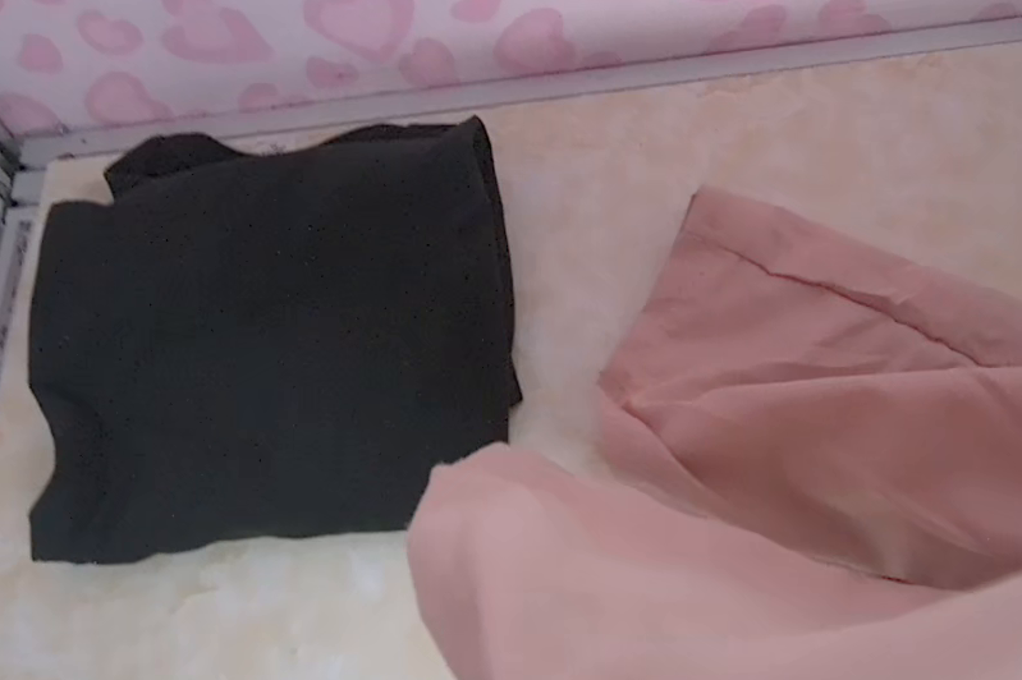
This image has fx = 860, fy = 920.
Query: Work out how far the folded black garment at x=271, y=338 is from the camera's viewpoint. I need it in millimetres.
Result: About 486 mm.
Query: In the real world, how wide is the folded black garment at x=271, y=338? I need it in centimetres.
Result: About 27.7 cm.
